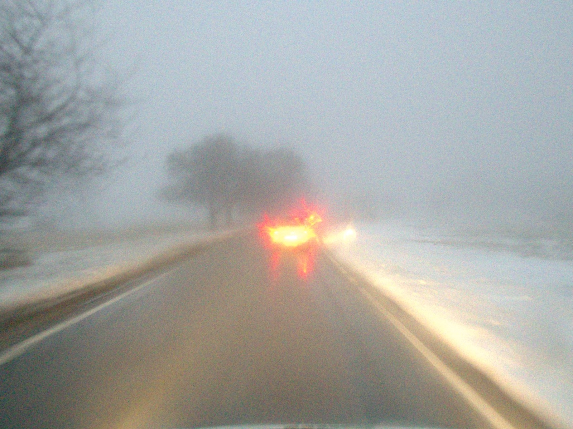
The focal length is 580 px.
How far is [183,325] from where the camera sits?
7812 millimetres

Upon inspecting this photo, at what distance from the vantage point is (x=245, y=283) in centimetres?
1251

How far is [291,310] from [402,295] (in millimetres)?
2529

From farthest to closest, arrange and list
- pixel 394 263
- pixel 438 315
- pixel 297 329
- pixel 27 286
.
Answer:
pixel 394 263 > pixel 27 286 > pixel 438 315 > pixel 297 329

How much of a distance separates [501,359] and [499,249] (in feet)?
65.7

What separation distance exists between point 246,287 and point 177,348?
16.6 feet

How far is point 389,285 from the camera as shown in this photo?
11857 mm

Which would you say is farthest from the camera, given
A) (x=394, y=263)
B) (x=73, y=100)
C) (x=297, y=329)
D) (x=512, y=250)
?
(x=512, y=250)

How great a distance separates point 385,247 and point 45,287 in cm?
1659

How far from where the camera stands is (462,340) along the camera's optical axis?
6.84 meters

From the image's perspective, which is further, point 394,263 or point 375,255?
point 375,255

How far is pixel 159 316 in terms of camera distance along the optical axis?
8.37 metres

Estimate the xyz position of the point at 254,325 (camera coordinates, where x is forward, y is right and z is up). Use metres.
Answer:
(8.07, -0.45, -1.47)

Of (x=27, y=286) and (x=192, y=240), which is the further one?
(x=192, y=240)

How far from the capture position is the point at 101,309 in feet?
29.5

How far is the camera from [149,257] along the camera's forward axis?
18.6 metres

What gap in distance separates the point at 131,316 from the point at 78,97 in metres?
7.80

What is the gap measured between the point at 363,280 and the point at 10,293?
7196 mm

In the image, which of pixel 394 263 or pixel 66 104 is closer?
pixel 66 104

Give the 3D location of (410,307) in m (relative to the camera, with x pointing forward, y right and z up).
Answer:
(9.26, 2.00, -1.43)

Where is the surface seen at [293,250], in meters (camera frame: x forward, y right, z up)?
(23.80, 0.31, -1.41)

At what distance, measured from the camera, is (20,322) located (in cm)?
828

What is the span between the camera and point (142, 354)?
6.34 meters
